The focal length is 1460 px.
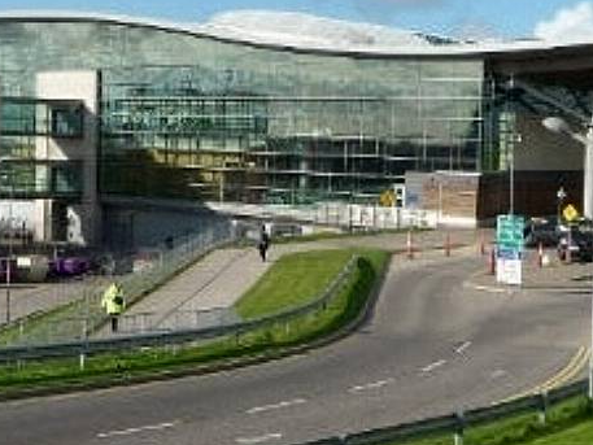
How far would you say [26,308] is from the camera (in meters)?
63.0

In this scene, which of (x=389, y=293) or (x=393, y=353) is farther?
(x=389, y=293)

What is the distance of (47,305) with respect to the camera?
62967mm

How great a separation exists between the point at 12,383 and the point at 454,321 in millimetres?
18580

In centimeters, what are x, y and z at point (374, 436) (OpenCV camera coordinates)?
(111, 307, 2095)

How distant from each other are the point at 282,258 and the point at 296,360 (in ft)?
79.9

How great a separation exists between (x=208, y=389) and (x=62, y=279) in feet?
156

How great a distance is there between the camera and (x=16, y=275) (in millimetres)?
75366

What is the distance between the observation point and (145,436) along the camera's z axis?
80.1 feet

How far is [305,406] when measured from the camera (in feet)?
92.7

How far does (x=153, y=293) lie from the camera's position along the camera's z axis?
175ft

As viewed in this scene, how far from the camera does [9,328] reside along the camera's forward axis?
44004 mm

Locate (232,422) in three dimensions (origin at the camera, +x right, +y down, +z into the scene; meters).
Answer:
(-1.12, 3.55, 26.15)

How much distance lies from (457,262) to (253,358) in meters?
28.8

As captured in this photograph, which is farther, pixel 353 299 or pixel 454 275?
pixel 454 275

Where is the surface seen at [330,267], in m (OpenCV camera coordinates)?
(1.26, 1.70, 54.82)

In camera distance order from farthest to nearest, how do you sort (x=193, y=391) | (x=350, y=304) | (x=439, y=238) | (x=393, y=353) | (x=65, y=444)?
(x=439, y=238), (x=350, y=304), (x=393, y=353), (x=193, y=391), (x=65, y=444)

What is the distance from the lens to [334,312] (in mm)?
43714

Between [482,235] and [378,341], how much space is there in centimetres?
3977

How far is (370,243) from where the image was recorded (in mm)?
70940

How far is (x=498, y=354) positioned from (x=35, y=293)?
3621 centimetres

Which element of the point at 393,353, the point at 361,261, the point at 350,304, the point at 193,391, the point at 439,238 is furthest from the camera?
the point at 439,238

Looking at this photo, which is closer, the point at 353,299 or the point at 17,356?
the point at 17,356
